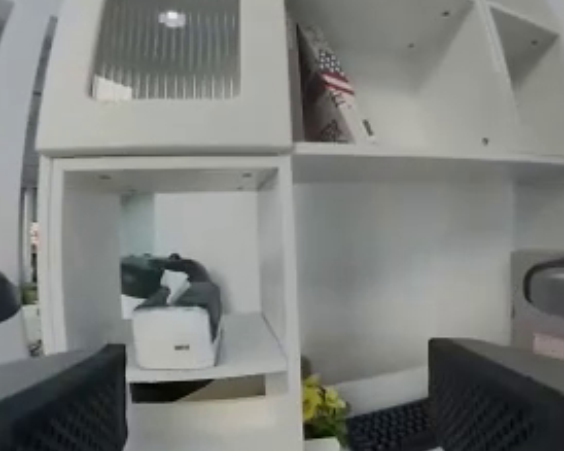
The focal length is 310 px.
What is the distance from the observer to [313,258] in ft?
3.804

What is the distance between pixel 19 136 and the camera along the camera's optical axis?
120.0 centimetres

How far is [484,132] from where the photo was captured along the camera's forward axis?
504 millimetres

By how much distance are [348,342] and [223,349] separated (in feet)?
2.618

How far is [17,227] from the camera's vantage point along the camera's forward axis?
1.220 m

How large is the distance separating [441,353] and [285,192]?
11.44 inches

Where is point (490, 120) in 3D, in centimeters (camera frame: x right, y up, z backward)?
(38.1, 18.5, -48.5)

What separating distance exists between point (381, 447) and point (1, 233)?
1.658 m

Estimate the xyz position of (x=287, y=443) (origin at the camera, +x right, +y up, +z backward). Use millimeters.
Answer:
(8, -282, -361)

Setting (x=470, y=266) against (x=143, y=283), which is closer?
(x=470, y=266)

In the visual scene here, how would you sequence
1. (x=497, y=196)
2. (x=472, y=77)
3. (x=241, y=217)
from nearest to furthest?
(x=472, y=77) → (x=497, y=196) → (x=241, y=217)

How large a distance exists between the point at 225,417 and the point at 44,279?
41.7 centimetres

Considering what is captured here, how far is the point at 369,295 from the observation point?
1.041 metres

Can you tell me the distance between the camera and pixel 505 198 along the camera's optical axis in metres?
0.786

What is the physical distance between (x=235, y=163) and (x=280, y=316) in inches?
7.67

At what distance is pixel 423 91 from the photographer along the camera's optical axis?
2.137ft

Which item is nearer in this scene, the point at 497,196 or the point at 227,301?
the point at 497,196

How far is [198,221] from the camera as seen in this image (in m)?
1.495

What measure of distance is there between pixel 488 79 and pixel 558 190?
0.362 m

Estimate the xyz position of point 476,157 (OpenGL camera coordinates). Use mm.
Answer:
(295, 99, -419)

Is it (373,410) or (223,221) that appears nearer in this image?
(373,410)

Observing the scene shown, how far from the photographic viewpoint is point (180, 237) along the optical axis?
5.122 feet

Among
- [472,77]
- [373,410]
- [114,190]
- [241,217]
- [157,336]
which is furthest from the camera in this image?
[241,217]
